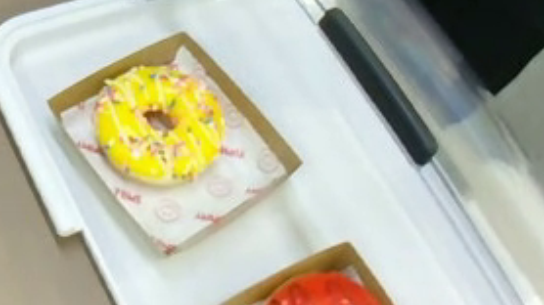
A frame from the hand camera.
Input: Given a 0.05 m finger opening, is the yellow donut too wide?
Options: Yes | No
Output: Yes
Input: which direction does the yellow donut need to be dragged to reach the brown card box at (335, 259), right or left?
Options: left | right
Output: right
Input: For moving the brown card box at (335, 259) to the yellow donut, state the direction in the image: up or down.
Options: down | up
Output: up
